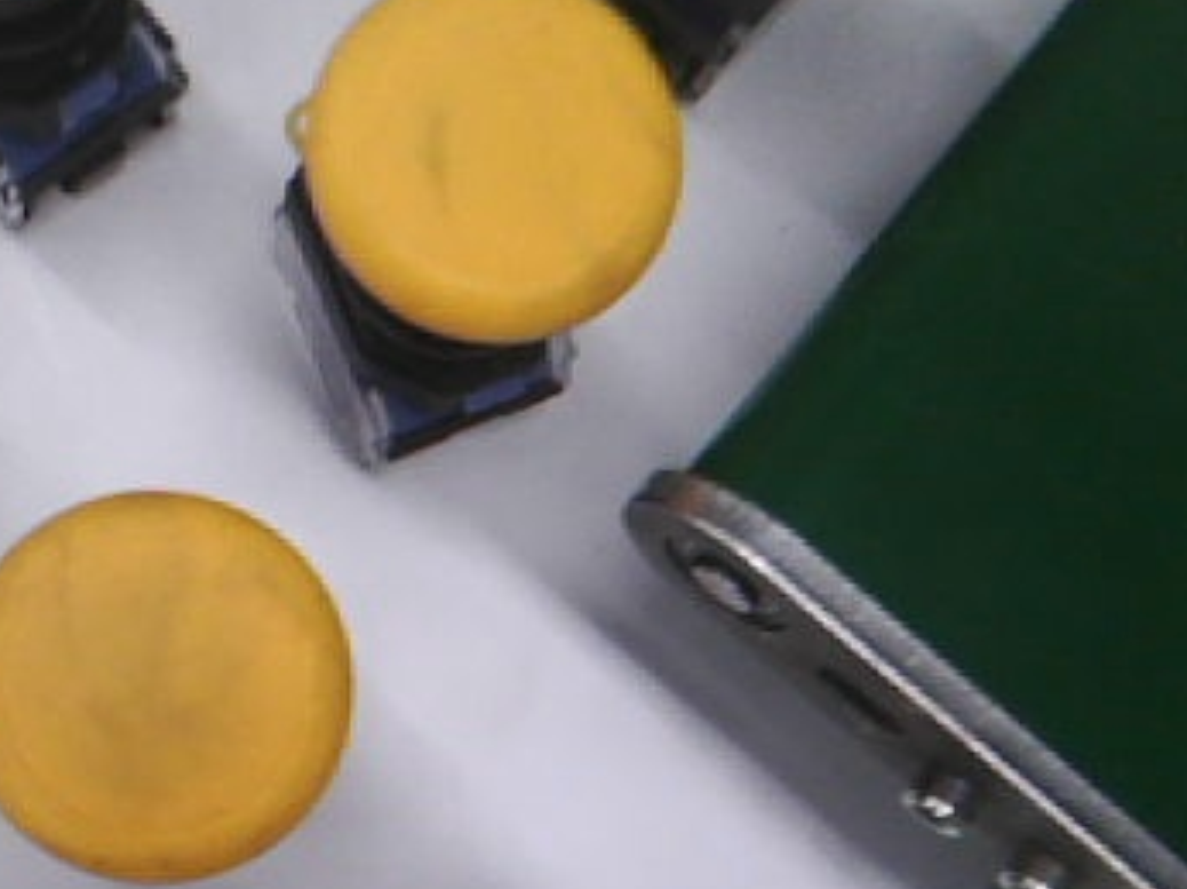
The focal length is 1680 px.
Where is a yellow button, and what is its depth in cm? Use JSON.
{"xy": [156, 681], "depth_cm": 16.0}
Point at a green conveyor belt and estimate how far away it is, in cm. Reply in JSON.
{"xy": [1144, 403], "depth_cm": 17.8}
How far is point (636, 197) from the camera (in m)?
0.169
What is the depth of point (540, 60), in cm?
16.9
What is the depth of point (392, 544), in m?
0.239
